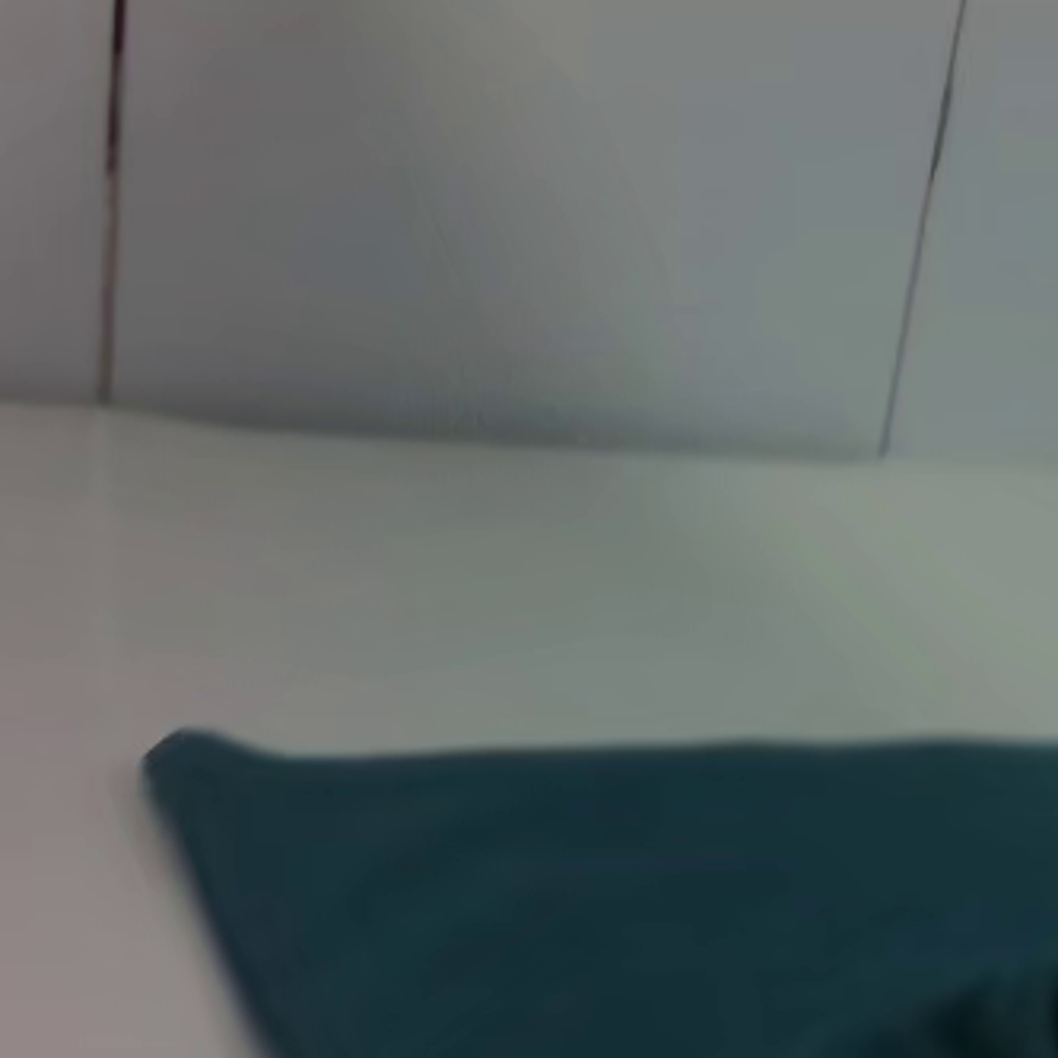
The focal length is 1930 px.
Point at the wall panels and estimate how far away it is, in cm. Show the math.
Location: (538, 138)
Edge pixels: (126, 140), (923, 168)
Size in pixels = √((923 - 126)² + (168 - 140)²) = 797 px
Real size ≈ 38.2 cm
Depth = focal length · real size / size in pixels = 1930 · 38.2 / 797 = 92.5 cm
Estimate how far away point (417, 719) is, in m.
0.587
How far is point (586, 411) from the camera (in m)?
0.952
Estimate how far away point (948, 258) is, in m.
1.007
